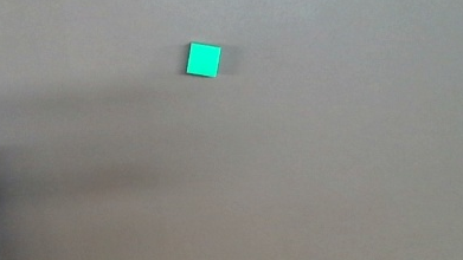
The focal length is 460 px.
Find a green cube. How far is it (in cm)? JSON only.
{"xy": [203, 54], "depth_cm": 53.6}
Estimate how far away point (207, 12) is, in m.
0.548
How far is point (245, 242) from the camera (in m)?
0.641
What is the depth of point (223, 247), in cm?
64.4
